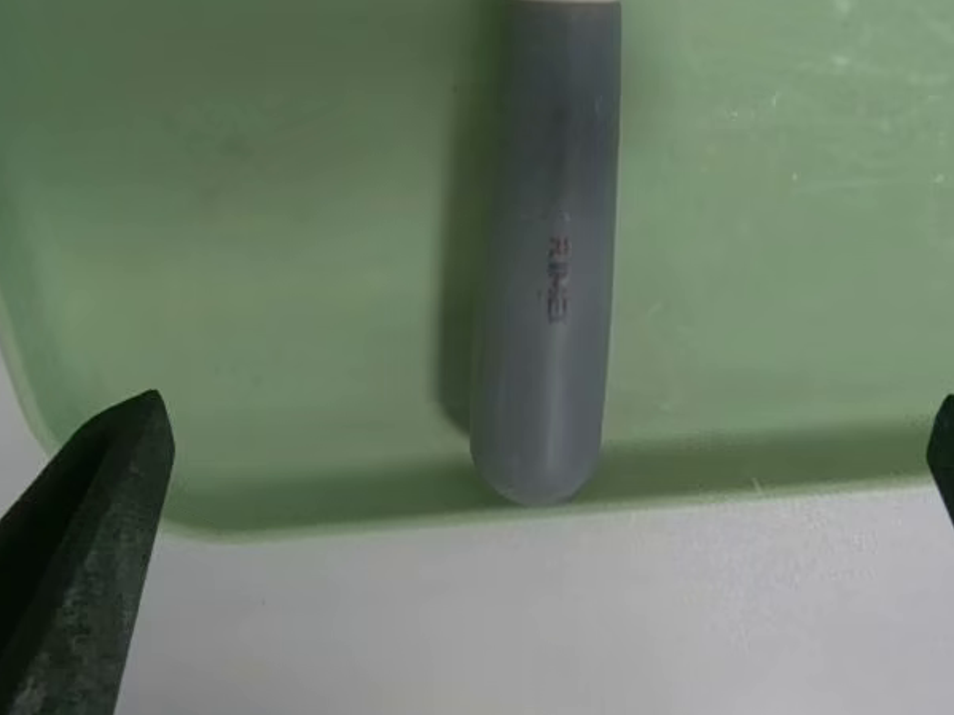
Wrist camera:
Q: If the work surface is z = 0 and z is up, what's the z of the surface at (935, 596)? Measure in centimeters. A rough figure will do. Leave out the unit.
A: 0
